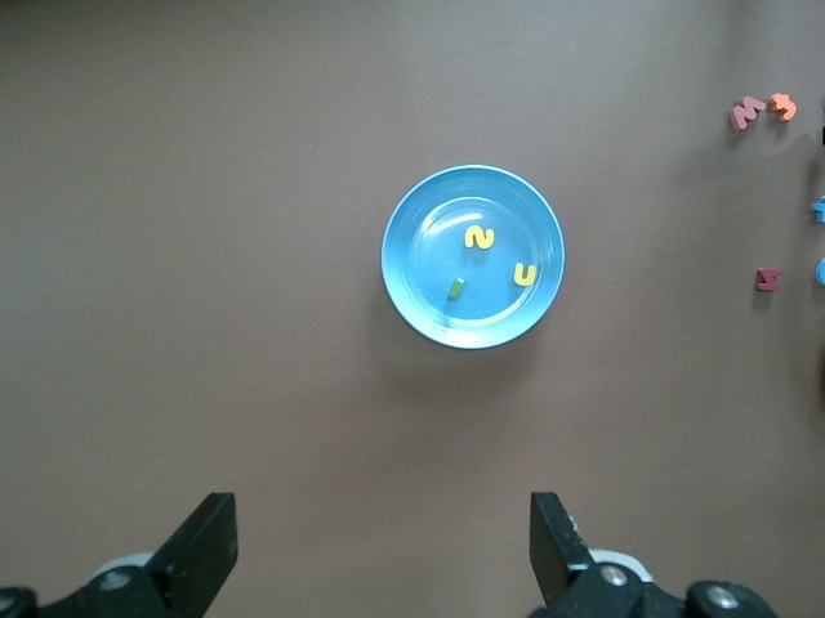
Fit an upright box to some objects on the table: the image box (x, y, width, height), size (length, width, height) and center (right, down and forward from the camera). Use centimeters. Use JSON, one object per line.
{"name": "blue plate", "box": [382, 165, 183, 184], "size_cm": [19.1, 19.1, 2.3], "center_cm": [6.6, -5.6, 55.2]}

